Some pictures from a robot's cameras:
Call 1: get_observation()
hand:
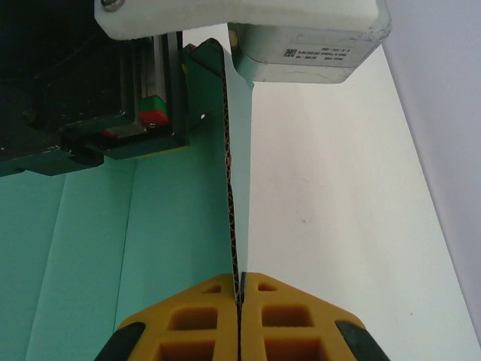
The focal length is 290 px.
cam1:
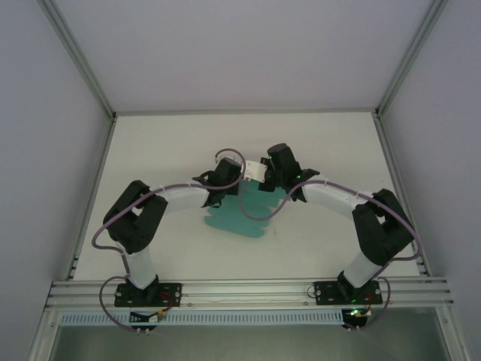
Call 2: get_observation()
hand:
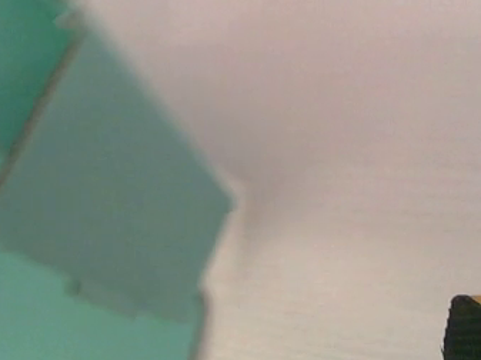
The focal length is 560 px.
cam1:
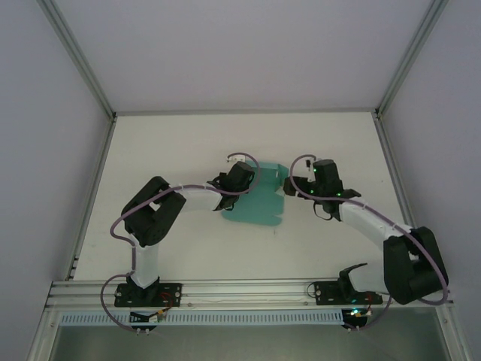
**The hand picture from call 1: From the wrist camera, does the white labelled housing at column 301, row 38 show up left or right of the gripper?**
right

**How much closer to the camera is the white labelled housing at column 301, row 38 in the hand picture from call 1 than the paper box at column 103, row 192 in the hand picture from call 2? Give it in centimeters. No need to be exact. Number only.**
5

